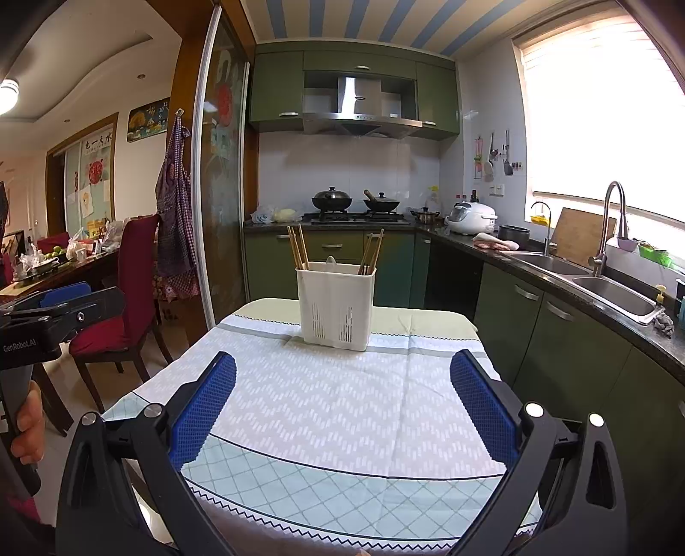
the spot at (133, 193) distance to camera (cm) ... 210.6
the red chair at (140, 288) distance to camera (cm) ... 103.8
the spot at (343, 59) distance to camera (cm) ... 159.1
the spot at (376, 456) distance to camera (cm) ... 27.9
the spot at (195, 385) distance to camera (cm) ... 8.3
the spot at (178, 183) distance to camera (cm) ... 114.1
